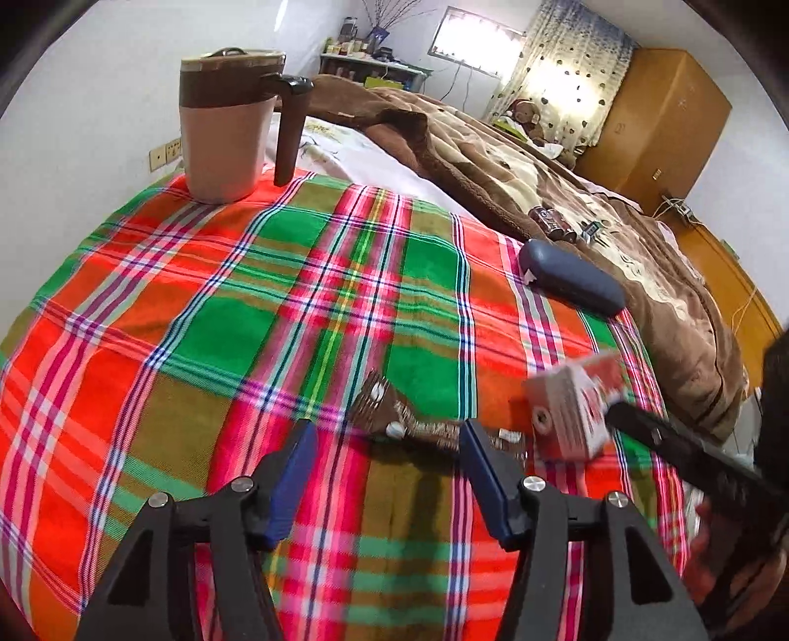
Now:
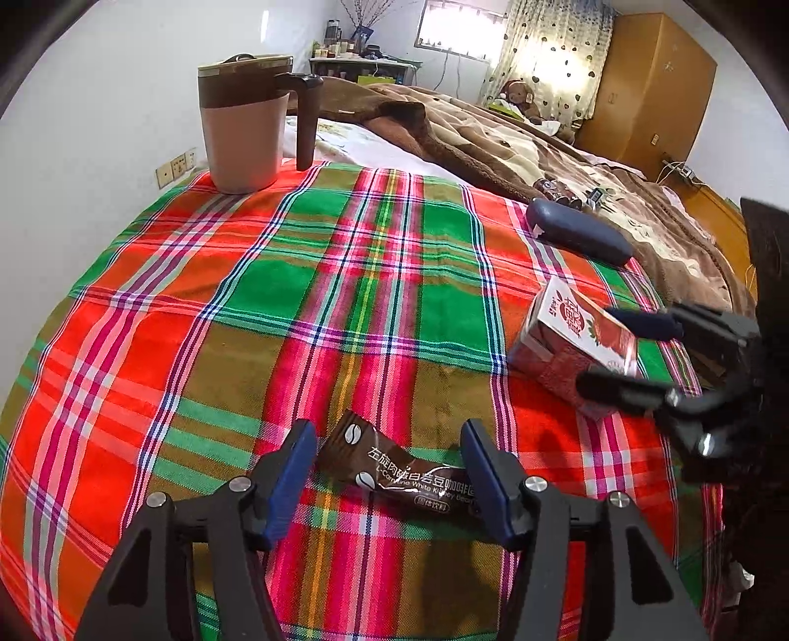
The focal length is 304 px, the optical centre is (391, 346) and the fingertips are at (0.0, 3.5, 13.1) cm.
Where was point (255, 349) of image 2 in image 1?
[200, 410]
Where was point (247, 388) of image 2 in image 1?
[191, 453]
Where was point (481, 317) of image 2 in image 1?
[454, 388]
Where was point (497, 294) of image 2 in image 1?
[475, 359]
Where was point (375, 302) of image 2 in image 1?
[335, 363]
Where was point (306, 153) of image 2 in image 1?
[288, 165]
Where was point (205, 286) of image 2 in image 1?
[157, 323]
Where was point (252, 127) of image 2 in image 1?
[231, 131]
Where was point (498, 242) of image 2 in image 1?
[484, 290]
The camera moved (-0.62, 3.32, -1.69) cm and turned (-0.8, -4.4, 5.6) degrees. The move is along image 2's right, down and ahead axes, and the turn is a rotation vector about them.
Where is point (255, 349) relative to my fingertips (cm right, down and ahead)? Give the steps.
In image 1: (200, 410)
Lens distortion: too large to triangulate
Estimated depth ~ 13.5 cm
Right of the camera ~ -6.5 cm
Down from the camera ~ 0.2 cm
From the fingertips = (right, down, depth) - fingertips = (-6.5, 0.2, 13.5) - (0.0, 3.5, 13.1) = (-6.5, -3.3, 0.4) cm
Between the fingers? no
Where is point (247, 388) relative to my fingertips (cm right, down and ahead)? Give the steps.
In image 1: (191, 453)
Lens distortion: too large to triangulate
Estimated depth ~ 12.4 cm
Right of the camera ~ -6.4 cm
Down from the camera ~ 1.9 cm
From the fingertips = (right, down, depth) - fingertips = (-6.4, 1.9, 12.4) - (0.0, 3.5, 13.1) = (-6.4, -1.6, -0.7) cm
Between the fingers? no
